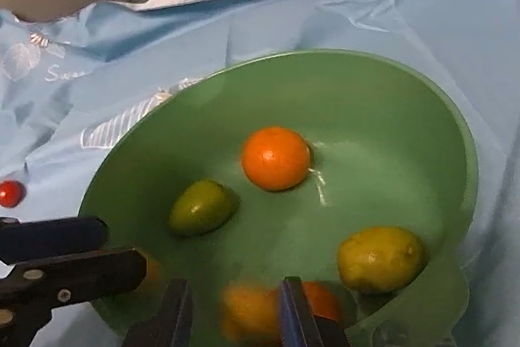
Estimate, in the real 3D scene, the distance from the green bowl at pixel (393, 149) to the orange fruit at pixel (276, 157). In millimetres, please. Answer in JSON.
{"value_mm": 79}
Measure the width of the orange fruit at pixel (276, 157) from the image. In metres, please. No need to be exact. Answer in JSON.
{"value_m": 0.05}
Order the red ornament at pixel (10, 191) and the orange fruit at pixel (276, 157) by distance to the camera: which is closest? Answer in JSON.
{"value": "orange fruit"}
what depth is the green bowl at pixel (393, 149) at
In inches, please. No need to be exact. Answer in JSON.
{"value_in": 9}
